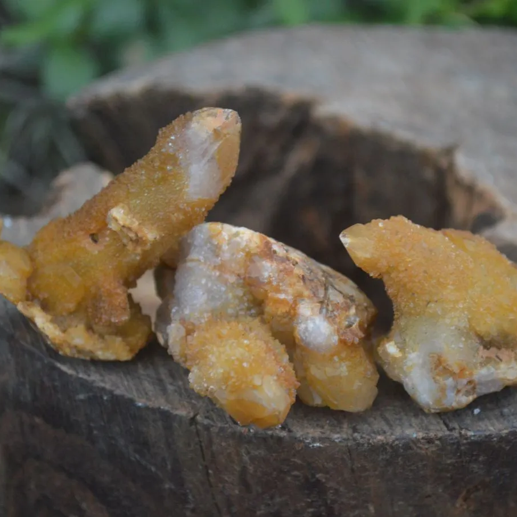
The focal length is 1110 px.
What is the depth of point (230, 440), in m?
0.273
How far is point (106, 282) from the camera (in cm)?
28.4
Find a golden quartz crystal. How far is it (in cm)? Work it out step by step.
Location: (106, 241)
Edges: (17, 306), (239, 140)
Size in the image = sqrt((239 - 17)^2 + (306 - 140)^2) = 277 px
Real size: about 7.0 cm
Depth = focal length * real size / size in the image = 1110 * 7.0 / 277 = 28.1 cm
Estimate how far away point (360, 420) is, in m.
0.276
